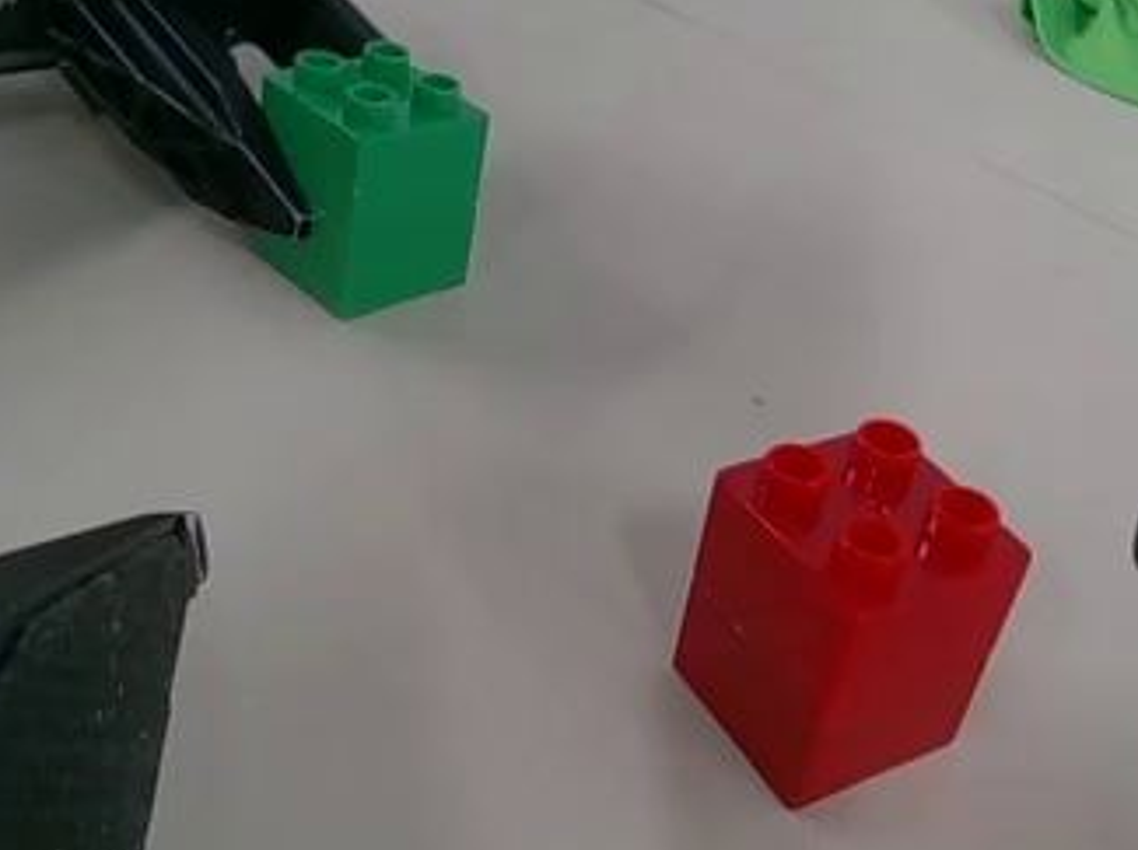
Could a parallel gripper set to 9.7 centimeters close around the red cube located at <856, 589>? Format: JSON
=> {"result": true}
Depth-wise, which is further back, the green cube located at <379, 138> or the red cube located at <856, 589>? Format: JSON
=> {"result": "green cube"}
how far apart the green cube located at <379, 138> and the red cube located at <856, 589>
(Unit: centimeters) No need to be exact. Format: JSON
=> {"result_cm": 13}
